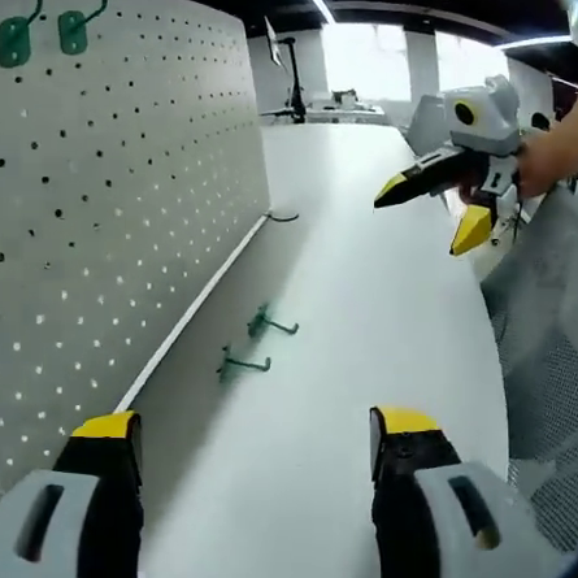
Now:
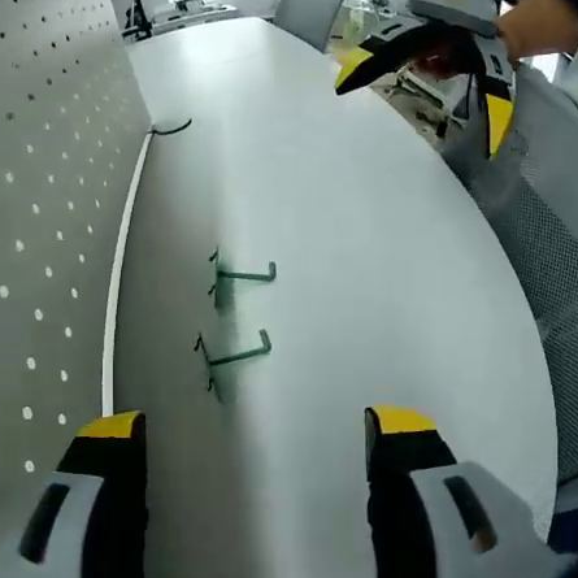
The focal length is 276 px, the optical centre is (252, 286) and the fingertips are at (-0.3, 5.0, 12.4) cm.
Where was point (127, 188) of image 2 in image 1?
[224, 260]
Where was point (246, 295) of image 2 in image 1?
[271, 336]
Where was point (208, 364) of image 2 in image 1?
[225, 360]
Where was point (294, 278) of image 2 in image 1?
[310, 337]
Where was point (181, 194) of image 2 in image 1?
[264, 265]
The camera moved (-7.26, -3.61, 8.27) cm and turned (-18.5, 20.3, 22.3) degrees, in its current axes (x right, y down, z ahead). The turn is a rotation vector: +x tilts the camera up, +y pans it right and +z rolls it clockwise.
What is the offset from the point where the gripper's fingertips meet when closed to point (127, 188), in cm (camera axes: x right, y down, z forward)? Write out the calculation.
Match in image 1: (224, 260)
Lens distortion: too large to triangulate
Depth by eye ≈ 24.1 cm
Right of the camera ≈ -12.4 cm
Down from the camera ≈ -9.6 cm
Offset = (right, down, depth) - fingertips = (-12.4, -9.6, 24.1) - (-0.3, 5.0, 12.4) = (-12.1, -14.6, 11.7) cm
Is that point where the fingertips would close? no
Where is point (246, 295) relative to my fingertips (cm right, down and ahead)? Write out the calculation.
Match in image 1: (271, 336)
Lens distortion: small
Corrected for the turn = (271, 336) rotated by (18.5, -20.3, -22.3) degrees = (173, 256)
Disparity in x = 173 - 246 = -73 px
Pixels from centre = 173 - 252 = -79 px
Depth = (focal length · move right - pixels from centre · move ahead) / disparity = (276 · (-7.26) - (-79) · 8.27) / (-73) = (-2003.76 - (-653.33)) / (-73) = -1350.43 / (-73) = 18.5 cm
Right of the camera = (x - centre x) · depth / focal length = (246 - 252) · 18.5 / 276 = -0.4 cm
Down from the camera = (y - centre y) · depth / focal length = (295 - 286) · 18.5 / 276 = 0.6 cm
Offset = (right, down, depth) - fingertips = (-0.4, 0.6, 18.5) - (-0.3, 5.0, 12.4) = (-0.1, -4.4, 6.1) cm
Is that point where the fingertips would close? no
